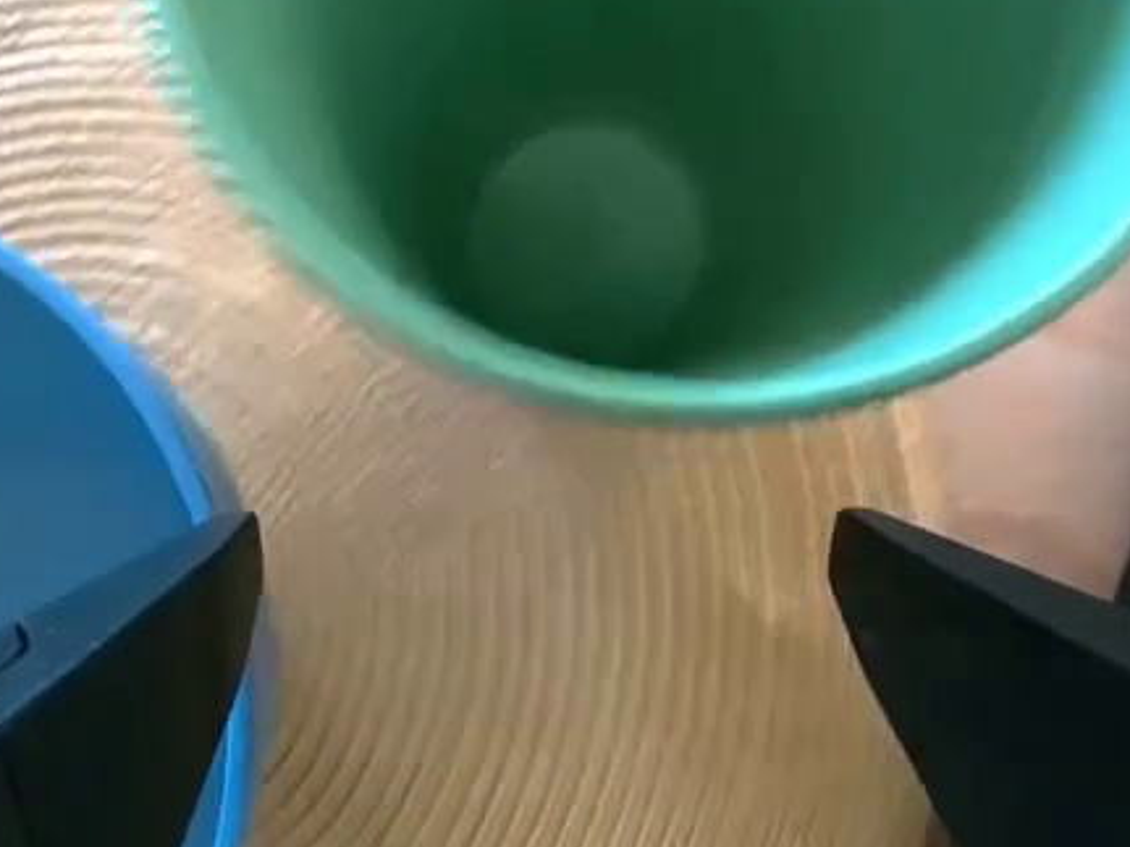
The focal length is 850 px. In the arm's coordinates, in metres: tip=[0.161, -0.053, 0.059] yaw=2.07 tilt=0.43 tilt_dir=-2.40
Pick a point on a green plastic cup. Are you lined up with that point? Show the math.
Green plastic cup: at (675, 163)
Spot straight below the gripper: (566, 502)
Error right in the picture ≈ 0.024 m
Error up in the picture ≈ 0.075 m
Picture right, in the arm's axes = (cos(yaw), sin(yaw)) = (cos(2.07), sin(2.07)) = (-0.479, 0.878)
Picture up, in the arm's axes = (-sin(yaw), cos(yaw)) = (-0.878, -0.479)
Move = error right * picture right + error up * picture up = 0.024 * (-0.479, 0.878) + 0.075 * (-0.878, -0.479) = (-0.077, -0.015) m
New position = tip + move = (0.161, -0.053) + (-0.077, -0.015) = (0.084, -0.068) m
Length of the move = sqrt((-0.077)^2 + (-0.015)^2) = 0.078 m
Lined up (within 0.02 m)? 0.078 >= 0.02, so no
